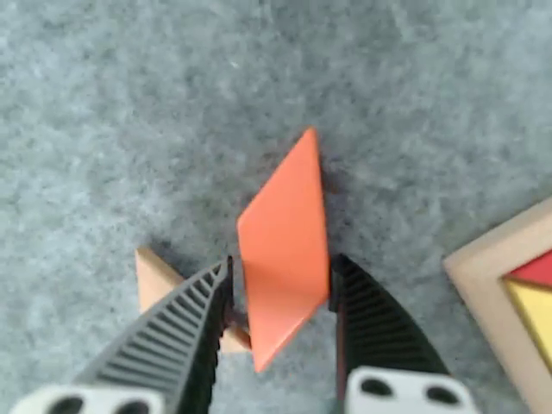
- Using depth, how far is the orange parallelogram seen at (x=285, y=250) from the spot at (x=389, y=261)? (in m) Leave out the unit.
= 0.033
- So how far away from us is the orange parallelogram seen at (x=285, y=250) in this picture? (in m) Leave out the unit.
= 0.103
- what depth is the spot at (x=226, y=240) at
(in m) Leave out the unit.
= 0.114
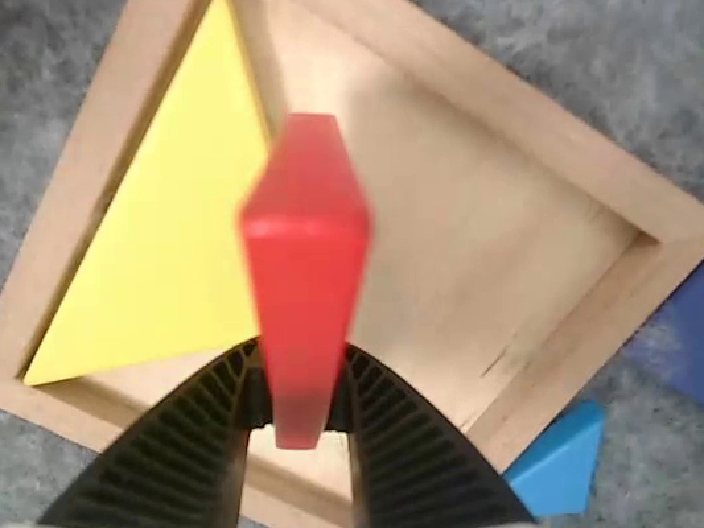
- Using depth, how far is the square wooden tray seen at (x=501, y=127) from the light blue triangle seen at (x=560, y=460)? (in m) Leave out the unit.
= 0.089
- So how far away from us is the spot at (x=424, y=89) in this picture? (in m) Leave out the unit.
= 0.124
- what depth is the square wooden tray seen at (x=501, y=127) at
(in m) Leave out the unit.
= 0.123
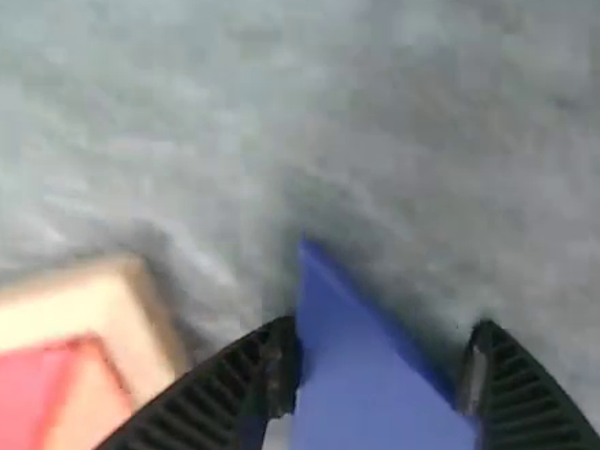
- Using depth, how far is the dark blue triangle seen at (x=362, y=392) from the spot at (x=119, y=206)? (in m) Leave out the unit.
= 0.057
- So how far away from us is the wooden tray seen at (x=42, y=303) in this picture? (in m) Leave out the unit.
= 0.112
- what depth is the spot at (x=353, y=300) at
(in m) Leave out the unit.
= 0.113
